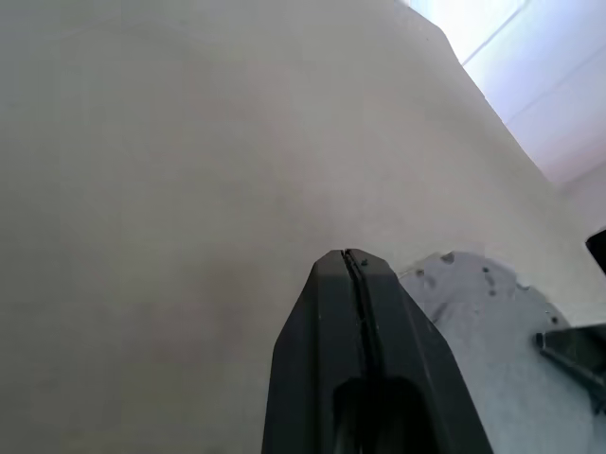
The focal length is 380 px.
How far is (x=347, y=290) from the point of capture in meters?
0.071

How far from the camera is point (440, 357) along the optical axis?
62 millimetres

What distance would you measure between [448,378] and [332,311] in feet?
0.070

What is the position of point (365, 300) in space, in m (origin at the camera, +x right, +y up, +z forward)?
(0.011, -0.013, 0.069)

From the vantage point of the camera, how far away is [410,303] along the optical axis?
7.3 centimetres

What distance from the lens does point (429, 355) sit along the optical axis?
2.41 inches

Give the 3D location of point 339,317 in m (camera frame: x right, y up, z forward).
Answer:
(0.006, -0.016, 0.066)

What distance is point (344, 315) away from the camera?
66 millimetres

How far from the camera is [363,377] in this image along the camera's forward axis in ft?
0.192

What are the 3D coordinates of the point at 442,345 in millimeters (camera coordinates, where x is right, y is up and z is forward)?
(24, -20, 64)

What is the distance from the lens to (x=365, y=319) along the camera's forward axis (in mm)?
66

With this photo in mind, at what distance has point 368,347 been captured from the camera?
0.204ft

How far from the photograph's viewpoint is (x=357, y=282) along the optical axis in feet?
0.239
